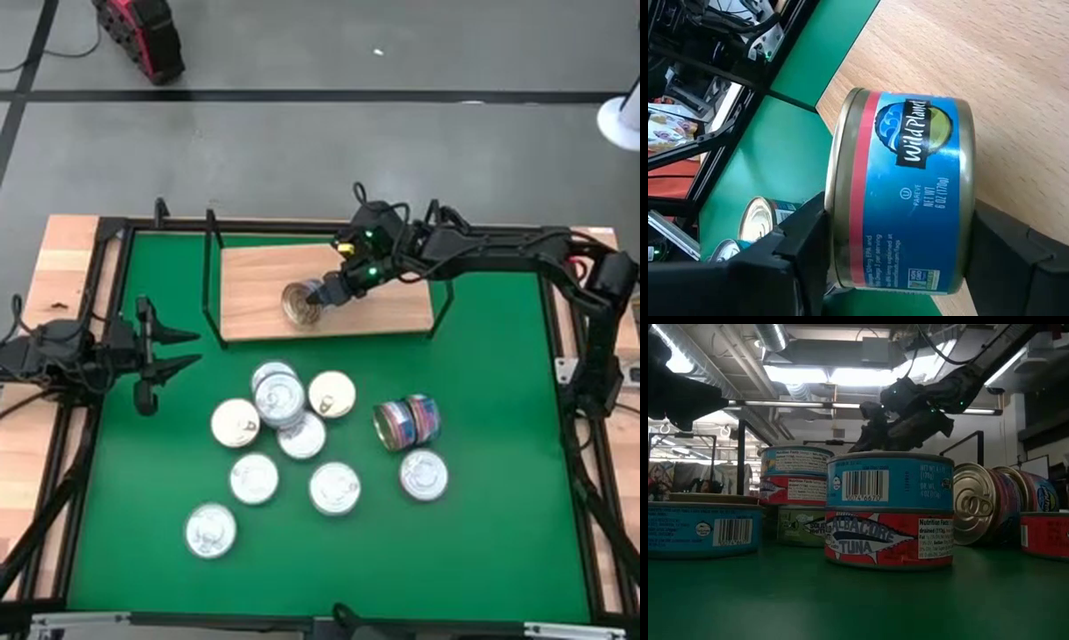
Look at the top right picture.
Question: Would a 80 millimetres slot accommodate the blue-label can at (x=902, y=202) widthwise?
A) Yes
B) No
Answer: A

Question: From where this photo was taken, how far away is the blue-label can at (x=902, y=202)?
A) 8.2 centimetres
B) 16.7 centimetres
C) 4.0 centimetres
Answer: A

